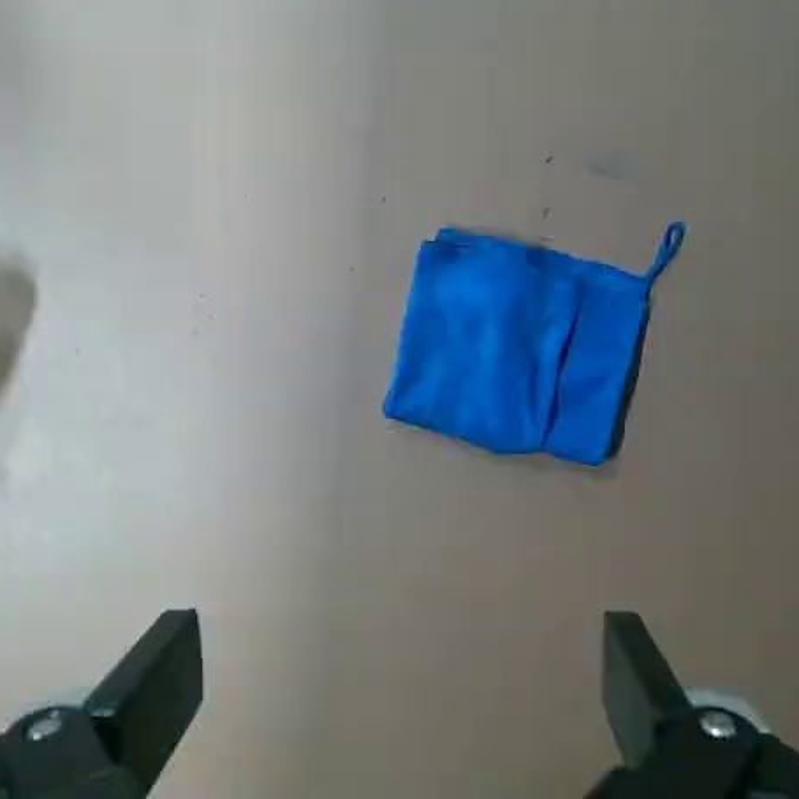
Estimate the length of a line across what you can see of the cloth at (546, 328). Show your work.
Real size: about 17.0 cm
Edge pixels: (408, 297), (638, 349)
Apparent size = sqrt((638 - 408)^2 + (349 - 297)^2) = 236 px
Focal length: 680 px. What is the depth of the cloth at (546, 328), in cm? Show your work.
Distance from the camera = focal length * real size / apparent size = 680 * 17.0 / 236 = 49.0 cm
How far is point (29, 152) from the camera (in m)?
0.505
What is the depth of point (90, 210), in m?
0.508
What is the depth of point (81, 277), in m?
0.515
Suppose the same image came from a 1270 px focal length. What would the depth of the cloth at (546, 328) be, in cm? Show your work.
Distance from the camera = focal length * real size / apparent size = 1270 * 17.0 / 236 = 91.5 cm
